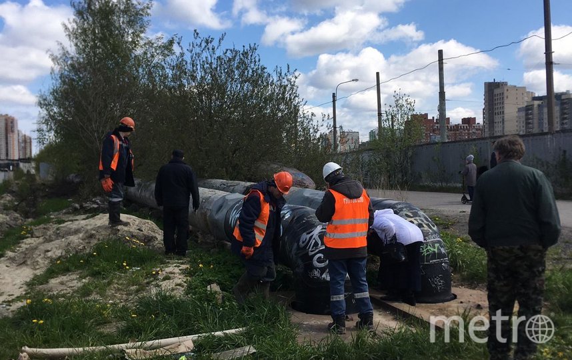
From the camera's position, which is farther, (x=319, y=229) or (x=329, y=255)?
(x=319, y=229)

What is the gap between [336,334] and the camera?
435cm

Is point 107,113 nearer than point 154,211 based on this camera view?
No

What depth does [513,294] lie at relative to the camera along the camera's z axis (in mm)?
3643

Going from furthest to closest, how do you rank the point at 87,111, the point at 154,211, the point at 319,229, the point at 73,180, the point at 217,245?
the point at 73,180 > the point at 87,111 > the point at 154,211 > the point at 217,245 > the point at 319,229

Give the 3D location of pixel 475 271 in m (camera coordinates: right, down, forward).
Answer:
(2.67, 1.29, 6.45)

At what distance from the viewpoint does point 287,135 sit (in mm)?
14742

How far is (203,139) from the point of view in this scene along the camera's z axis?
14.1m

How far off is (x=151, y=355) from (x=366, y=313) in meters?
2.12

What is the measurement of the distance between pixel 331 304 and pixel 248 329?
94cm

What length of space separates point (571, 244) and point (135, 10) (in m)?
22.6

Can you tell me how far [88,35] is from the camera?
22.9 m

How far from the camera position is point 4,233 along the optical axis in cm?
1211

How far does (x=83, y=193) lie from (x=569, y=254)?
56.3ft

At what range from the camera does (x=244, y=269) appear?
265 inches

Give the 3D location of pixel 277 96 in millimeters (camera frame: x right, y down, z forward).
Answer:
(-265, -2662, 14555)

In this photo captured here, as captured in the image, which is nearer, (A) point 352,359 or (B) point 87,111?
(A) point 352,359

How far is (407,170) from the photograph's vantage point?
2683 cm

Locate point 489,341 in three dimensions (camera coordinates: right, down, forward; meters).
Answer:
(1.66, 1.32, 3.74)

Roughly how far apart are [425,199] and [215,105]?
370 inches

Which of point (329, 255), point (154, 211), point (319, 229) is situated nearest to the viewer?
point (329, 255)

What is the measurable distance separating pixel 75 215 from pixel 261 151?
20.5 feet

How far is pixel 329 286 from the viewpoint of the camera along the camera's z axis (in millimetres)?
5266
